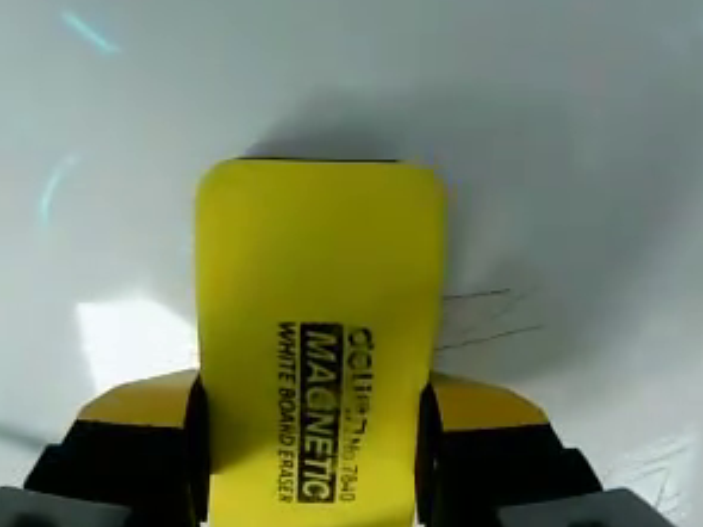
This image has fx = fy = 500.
Need depth of the eraser at pixel <322, 315> from the camera. (Unit: inches) Roughly is fine. Tell me briefly.
That's 4 inches.
The surface at <253, 263> and the surface at <86, 199>: which is further from the camera? Tell me briefly.
Probably the surface at <86, 199>.
How far into the scene is the surface at <325, 189>, counting from the camera, in inches? Roughly is fine. Tell me briefly.
3 inches or so.
whats closer to the camera the surface at <79, 158> or the surface at <222, 506>
Tell me briefly.
The closer one is the surface at <222, 506>.
Determine the distance from the surface at <465, 25> to the eraser at pixel <322, 315>. (Unit: inches) Roughly is fine. Tell me briefly.
Somewhere around 3 inches.
I'd like the distance from the camera to the surface at <465, 25>. (Unit: inches) Roughly is fine. Tell me briefly.
The camera is 4 inches from the surface at <465, 25>.
Depth to the surface at <670, 201>, please. (Unit: inches) Roughly is fine. Tell me briefly.
Roughly 5 inches from the viewpoint.
